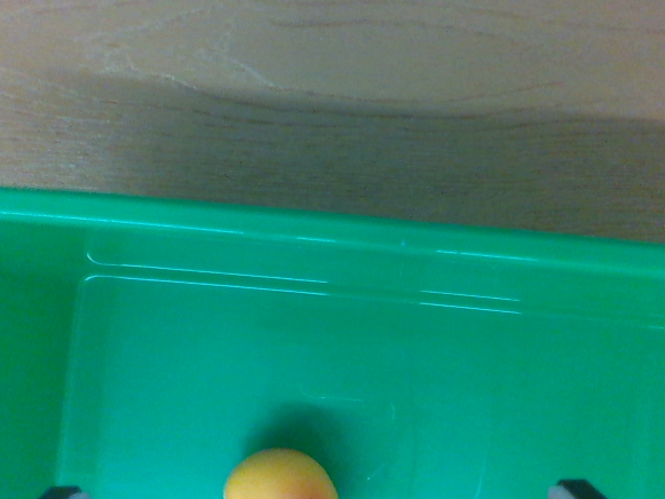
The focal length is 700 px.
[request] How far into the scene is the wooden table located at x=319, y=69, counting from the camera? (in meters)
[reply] ~0.38 meters
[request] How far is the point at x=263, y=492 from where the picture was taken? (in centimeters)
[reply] ~32 centimeters
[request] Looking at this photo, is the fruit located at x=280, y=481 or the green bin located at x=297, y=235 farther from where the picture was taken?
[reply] The fruit
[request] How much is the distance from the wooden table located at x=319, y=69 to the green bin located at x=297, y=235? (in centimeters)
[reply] ~16 centimeters
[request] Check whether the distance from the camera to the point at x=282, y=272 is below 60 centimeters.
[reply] Yes
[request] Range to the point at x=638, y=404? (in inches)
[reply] ~15 inches
